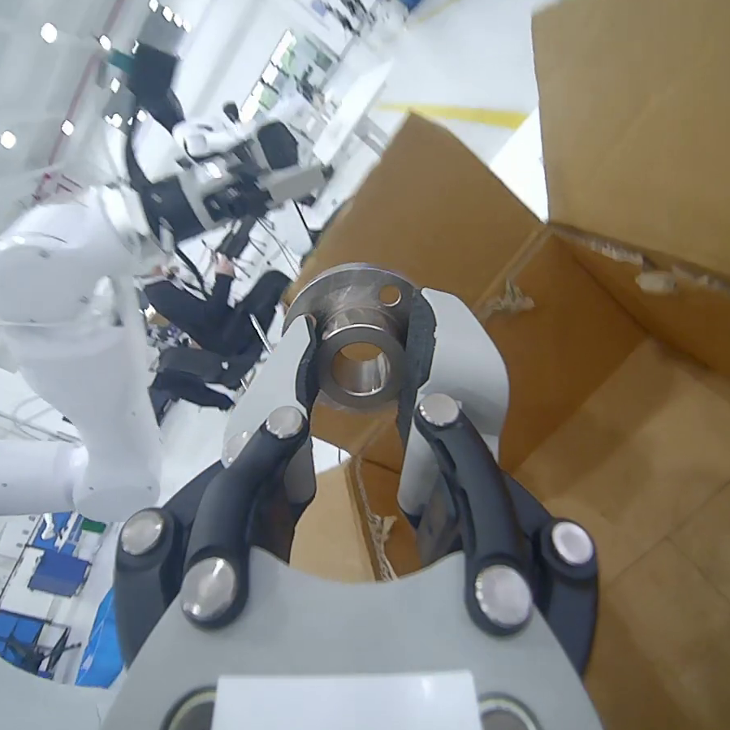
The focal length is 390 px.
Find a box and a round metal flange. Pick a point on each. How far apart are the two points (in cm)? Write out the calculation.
Box: pixel (725, 439), depth ≈ 24.4 cm
Round metal flange: pixel (357, 305), depth ≈ 12.9 cm
Gap across the image ≈ 25.2 cm
Depth gap = 24.4 − 12.9 = 11.5 cm
Distance = √(gap across the image² + depth gap²) = √(25.2² + 11.5²) = 27.7 cm
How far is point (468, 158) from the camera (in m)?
0.228
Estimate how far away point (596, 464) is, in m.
0.307
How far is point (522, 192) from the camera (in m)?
0.566
